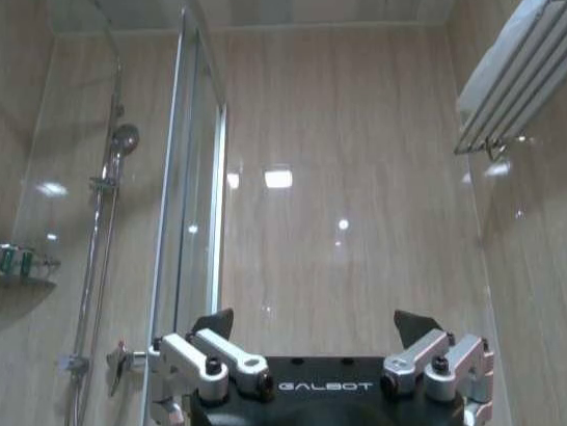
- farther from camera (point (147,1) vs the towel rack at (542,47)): Point (147,1)
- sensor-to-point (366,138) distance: 1.53m
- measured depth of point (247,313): 1.35m
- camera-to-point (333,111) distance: 1.57m
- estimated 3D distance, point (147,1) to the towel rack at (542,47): 1.56m
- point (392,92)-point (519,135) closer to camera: Point (519,135)
